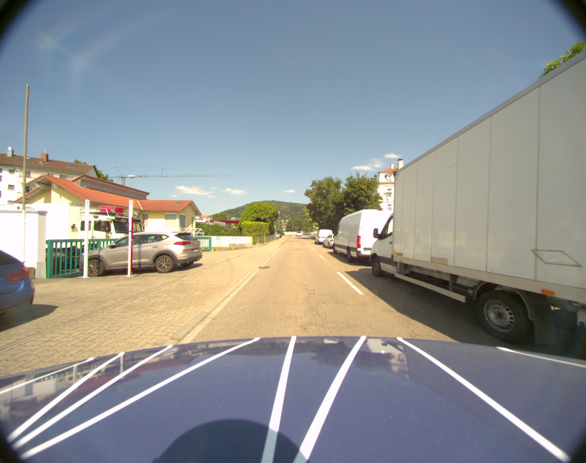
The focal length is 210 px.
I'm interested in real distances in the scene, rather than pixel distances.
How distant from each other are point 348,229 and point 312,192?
33.5 meters

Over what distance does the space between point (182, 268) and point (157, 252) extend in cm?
177

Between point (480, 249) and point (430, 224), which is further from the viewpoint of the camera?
point (430, 224)

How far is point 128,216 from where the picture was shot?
1198 centimetres

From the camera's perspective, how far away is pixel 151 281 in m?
6.94

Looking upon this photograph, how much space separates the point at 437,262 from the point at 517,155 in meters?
1.98

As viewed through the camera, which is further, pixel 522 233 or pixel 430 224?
pixel 430 224

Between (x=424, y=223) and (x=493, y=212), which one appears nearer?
(x=493, y=212)

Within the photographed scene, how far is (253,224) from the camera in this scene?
2535 cm

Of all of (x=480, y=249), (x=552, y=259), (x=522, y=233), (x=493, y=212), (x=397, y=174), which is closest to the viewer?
(x=552, y=259)

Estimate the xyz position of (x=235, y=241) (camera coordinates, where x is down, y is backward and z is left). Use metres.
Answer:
(0.83, -21.25, 6.11)

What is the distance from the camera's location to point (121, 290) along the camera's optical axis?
586 centimetres

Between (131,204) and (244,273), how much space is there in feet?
111

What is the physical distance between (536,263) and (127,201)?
140ft

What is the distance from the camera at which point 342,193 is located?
2606cm

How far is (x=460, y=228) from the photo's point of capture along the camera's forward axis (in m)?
3.39

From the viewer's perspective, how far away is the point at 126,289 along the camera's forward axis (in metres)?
5.95

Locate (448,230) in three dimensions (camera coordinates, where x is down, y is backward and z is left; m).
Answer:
(-0.05, -3.63, -2.72)

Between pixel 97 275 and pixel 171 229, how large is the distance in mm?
29158

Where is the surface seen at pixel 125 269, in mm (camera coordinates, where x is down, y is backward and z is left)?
(1333, -7738, 6348)

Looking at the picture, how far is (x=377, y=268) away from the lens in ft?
23.6

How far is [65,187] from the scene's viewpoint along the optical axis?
80.7 ft

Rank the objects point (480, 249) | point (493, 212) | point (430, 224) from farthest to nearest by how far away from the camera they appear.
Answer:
1. point (430, 224)
2. point (480, 249)
3. point (493, 212)
